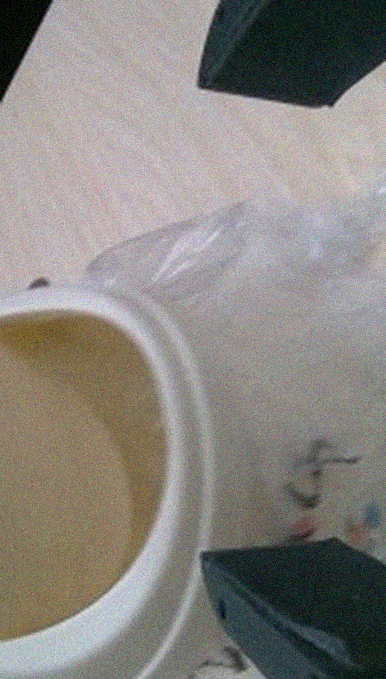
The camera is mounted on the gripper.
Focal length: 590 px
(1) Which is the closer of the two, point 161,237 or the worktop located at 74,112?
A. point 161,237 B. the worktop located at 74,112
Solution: A. point 161,237
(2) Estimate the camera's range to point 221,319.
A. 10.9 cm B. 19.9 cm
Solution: B. 19.9 cm
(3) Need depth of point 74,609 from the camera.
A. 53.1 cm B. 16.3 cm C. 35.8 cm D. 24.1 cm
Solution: B. 16.3 cm
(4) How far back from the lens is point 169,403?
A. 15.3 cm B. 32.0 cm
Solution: A. 15.3 cm
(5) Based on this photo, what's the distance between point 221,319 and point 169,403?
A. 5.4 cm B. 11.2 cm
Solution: A. 5.4 cm
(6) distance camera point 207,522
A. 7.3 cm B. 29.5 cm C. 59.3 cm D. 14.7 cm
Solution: D. 14.7 cm
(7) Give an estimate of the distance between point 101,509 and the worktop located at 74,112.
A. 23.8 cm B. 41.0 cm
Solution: B. 41.0 cm
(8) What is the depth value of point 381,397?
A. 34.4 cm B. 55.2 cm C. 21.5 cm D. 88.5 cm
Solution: C. 21.5 cm
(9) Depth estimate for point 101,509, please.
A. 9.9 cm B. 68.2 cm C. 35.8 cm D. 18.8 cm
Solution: D. 18.8 cm
